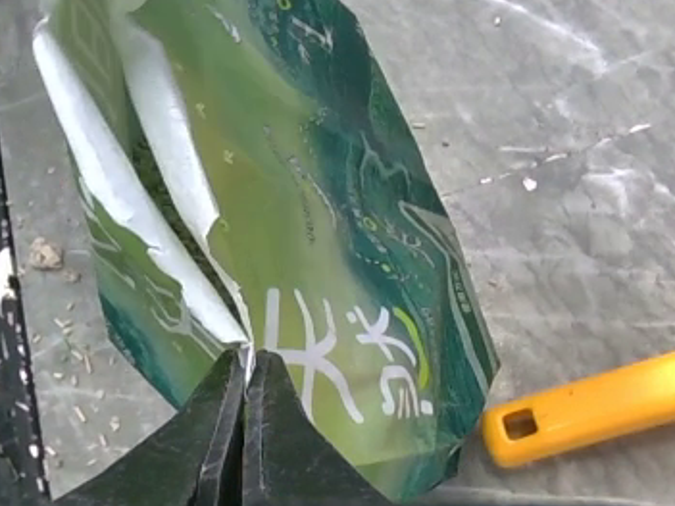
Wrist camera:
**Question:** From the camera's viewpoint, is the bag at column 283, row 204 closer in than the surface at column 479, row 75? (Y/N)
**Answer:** Y

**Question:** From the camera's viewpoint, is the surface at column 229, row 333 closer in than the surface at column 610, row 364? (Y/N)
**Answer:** Y

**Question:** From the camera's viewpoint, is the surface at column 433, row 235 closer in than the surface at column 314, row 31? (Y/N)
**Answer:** N

